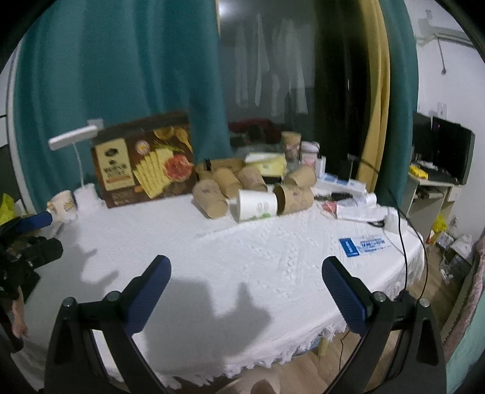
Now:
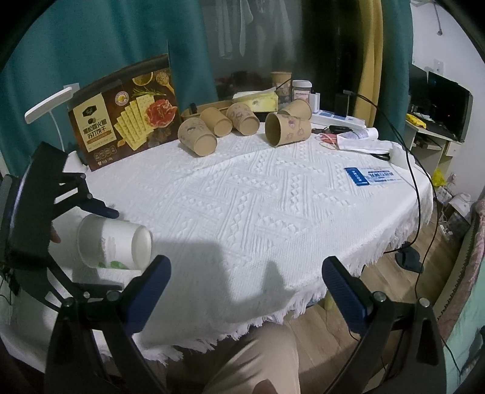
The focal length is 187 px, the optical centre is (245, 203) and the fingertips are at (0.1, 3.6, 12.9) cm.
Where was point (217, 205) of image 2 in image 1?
[224, 268]
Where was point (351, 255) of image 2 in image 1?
[335, 317]
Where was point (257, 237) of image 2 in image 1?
[255, 301]
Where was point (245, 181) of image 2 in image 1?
[249, 250]
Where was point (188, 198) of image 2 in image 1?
[199, 259]
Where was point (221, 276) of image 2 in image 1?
[223, 328]
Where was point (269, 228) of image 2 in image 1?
[265, 294]
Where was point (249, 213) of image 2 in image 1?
[250, 279]
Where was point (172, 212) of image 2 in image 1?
[185, 269]
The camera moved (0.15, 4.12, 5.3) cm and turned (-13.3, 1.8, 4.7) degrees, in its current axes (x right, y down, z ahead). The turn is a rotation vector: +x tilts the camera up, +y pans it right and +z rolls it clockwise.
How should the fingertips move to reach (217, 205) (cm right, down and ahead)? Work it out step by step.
Match in image 1: (224, 268)
Lens distortion: too large to triangulate
Depth ≈ 27.0 cm
Right of the camera = (x - centre x) * depth / focal length = (217 - 245) * 27.0 / 187 = -4.0 cm
Down from the camera = (y - centre y) * depth / focal length = (205 - 203) * 27.0 / 187 = 0.3 cm
From the fingertips = (right, down, depth) - fingertips = (-4.0, 0.3, 27.0) - (0.1, 3.6, 12.9) = (-4.1, -3.3, 14.1) cm
Between the fingers? no
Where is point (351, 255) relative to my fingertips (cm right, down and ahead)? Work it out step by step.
Match in image 1: (335, 317)
Lens distortion: too large to triangulate
Depth ≈ 19.3 cm
Right of the camera ≈ 12.8 cm
Down from the camera ≈ 6.3 cm
From the fingertips = (right, down, depth) - fingertips = (12.8, 6.3, 19.3) - (0.1, 3.6, 12.9) = (12.7, 2.7, 6.4) cm
Between the fingers? no
